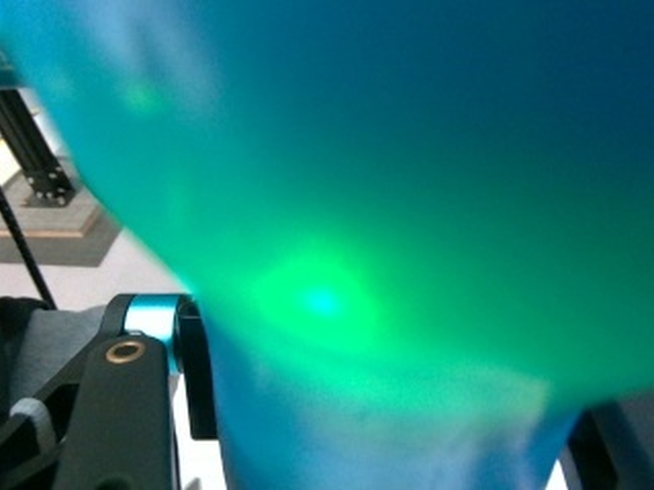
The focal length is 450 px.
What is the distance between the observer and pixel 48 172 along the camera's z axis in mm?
1504

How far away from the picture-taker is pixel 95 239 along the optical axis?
1.379m

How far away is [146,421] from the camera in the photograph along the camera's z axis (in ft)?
0.194

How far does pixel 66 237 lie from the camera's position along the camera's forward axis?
4.581 ft

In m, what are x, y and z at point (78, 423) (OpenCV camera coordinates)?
(-0.034, 0.024, 0.058)

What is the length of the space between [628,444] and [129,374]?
0.073 metres

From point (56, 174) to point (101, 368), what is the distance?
5.763ft

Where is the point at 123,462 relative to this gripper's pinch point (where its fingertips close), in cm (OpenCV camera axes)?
(-2.7, 2.0, -6.0)

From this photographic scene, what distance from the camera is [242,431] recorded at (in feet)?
0.247

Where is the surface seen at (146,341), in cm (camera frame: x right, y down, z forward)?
(-3.1, 1.7, 7.5)

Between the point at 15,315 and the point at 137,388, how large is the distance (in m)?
0.358

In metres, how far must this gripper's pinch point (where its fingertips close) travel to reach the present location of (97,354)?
0.059

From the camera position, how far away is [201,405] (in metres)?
0.094

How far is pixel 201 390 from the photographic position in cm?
9.3

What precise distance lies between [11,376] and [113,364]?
12.04 inches

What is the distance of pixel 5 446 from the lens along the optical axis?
2.42 inches

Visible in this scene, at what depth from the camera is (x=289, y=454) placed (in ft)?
0.231

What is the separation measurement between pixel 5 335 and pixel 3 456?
33.5cm

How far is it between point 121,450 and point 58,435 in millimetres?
27

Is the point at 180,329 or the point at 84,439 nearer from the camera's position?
the point at 84,439

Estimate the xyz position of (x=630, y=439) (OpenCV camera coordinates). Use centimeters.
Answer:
(4.2, 2.7, 6.3)
